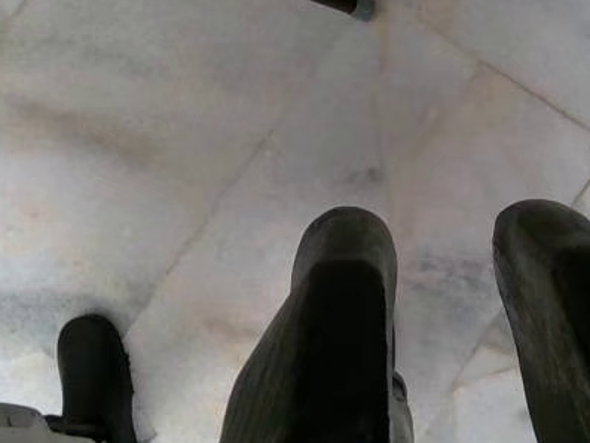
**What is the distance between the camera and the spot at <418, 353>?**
63.5 cm

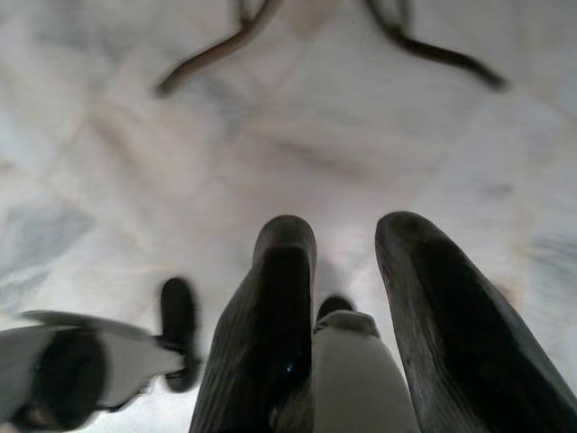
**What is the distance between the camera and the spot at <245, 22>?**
53.5 cm

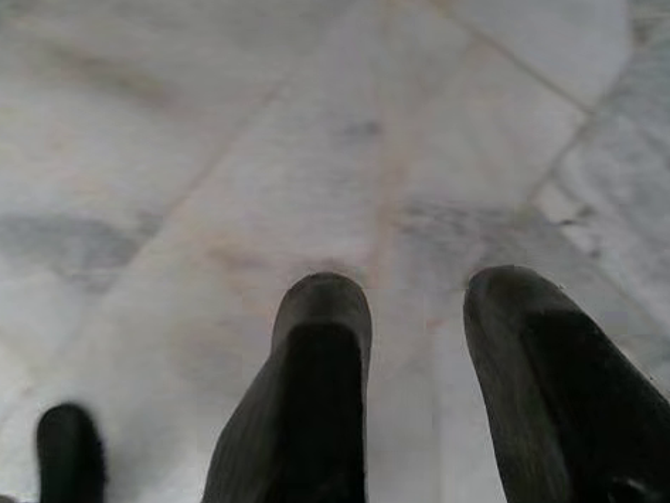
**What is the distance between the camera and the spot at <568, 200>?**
67.2 cm

